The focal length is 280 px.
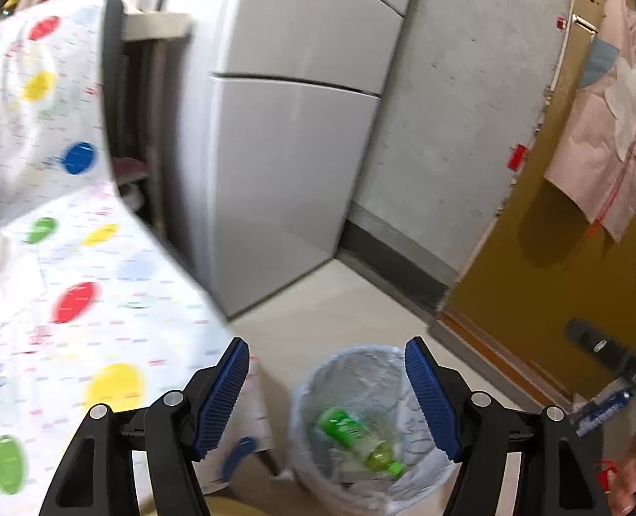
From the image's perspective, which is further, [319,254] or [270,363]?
[319,254]

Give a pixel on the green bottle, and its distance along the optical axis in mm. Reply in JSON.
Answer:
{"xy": [359, 439], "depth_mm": 428}

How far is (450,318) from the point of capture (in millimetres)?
869

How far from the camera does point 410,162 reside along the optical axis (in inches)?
31.94

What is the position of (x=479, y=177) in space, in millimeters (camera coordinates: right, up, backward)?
(462, 237, -686)

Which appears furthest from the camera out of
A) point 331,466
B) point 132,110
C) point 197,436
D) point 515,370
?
point 515,370

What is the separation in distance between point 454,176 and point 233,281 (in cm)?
68.8

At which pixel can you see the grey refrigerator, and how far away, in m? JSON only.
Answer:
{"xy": [286, 168], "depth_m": 0.588}

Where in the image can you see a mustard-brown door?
(572, 258)

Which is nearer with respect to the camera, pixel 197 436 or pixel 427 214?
pixel 197 436

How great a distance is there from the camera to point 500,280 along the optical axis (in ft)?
2.260

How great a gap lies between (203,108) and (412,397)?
640 mm

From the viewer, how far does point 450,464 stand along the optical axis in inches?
11.38

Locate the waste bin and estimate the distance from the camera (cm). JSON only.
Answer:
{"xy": [395, 497], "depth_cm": 25.4}

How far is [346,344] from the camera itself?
30.47 inches

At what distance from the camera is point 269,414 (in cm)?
57.7

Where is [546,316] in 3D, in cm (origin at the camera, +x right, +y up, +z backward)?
(68.8, -16.8, -61.9)

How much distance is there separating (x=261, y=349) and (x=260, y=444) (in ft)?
1.664

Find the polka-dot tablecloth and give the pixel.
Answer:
(74, 302)

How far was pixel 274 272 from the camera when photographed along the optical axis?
0.795 metres

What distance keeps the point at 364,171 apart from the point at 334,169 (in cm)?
23.3

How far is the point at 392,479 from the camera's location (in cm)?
37.4

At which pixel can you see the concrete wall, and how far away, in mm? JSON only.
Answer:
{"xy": [449, 122], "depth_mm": 679}
